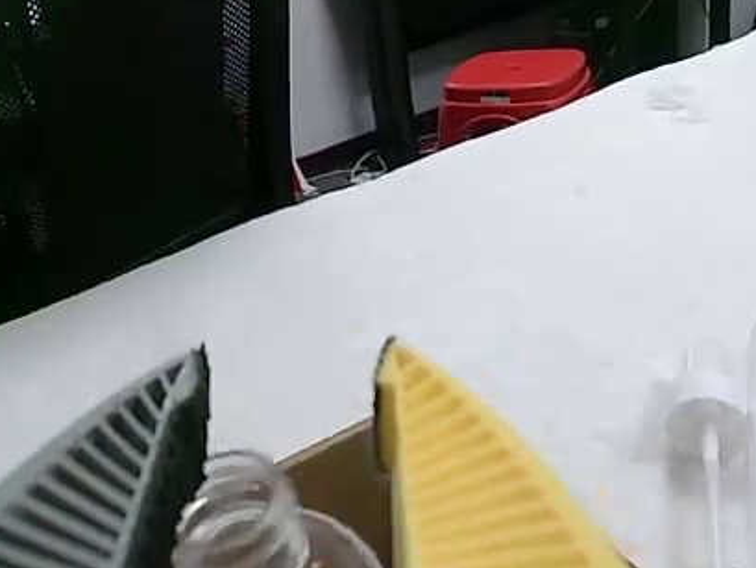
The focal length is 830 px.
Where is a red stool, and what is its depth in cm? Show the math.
Pixel: (498, 89)
Edge pixels: (441, 108), (586, 59)
Size in the image = √((586 − 441)² + (108 − 59)²) = 153 px
Real size ≈ 31.7 cm
Depth = focal length × real size / size in the image = 830 × 31.7 / 153 = 172.0 cm
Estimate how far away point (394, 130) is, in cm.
233.2
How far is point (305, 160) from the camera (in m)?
2.452
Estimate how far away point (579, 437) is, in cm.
28.3
